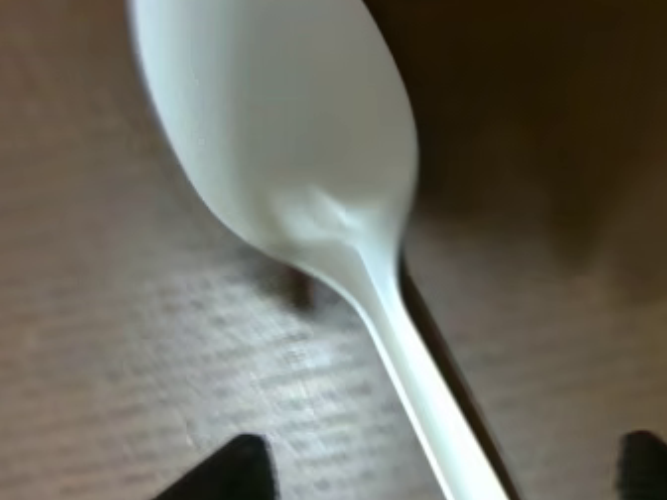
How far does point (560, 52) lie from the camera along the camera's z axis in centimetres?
10.0

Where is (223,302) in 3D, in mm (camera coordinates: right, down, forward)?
(-19, 10, 121)

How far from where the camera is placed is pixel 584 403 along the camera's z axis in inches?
4.82

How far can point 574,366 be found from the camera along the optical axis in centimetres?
12.0

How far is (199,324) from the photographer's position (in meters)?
0.12

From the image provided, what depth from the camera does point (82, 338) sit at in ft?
0.41

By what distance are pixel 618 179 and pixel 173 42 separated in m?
0.08

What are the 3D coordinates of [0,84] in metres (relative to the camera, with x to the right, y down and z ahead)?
(-0.052, -0.026, 0.111)

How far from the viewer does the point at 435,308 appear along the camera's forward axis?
0.12 meters

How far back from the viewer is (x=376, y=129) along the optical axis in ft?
0.35

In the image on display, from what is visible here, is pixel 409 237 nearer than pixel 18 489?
Yes

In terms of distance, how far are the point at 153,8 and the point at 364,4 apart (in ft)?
0.10

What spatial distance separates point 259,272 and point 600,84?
0.221 ft

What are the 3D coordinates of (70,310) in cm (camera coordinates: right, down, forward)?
(-4.6, 1.1, 12.4)

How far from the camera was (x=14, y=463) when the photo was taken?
138 millimetres

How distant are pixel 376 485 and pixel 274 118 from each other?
0.08m

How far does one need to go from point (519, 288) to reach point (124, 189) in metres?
0.07

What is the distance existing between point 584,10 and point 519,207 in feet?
0.11

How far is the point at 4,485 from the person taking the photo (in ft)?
0.46

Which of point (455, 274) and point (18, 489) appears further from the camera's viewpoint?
point (18, 489)

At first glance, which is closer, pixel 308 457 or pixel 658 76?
pixel 658 76
